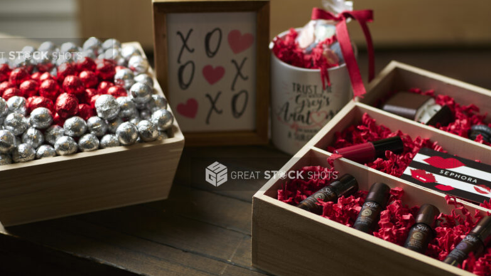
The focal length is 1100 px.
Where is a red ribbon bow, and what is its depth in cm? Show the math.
Location: (348, 42)
Opposite edges: (341, 12), (365, 92)
Apparent span = sqrt((365 - 341)^2 + (92 - 12)^2) = 84 px
Physical span ≈ 7.4 cm
Distance = focal length * physical span / apparent span = 1100 * 7.4 / 84 = 96.9 cm
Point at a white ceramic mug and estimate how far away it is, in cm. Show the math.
Location: (303, 101)
Opposite edges: (276, 147), (342, 64)
Apparent span = sqrt((342 - 276)^2 + (147 - 64)^2) = 106 px
Physical span ≈ 9.6 cm
Distance = focal length * physical span / apparent span = 1100 * 9.6 / 106 = 99.6 cm
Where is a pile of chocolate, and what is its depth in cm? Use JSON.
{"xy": [63, 102], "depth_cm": 91.6}
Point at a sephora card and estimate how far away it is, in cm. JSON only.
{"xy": [457, 176], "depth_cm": 90.8}
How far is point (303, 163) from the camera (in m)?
0.901
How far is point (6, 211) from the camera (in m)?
0.915
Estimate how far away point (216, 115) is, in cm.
102.6
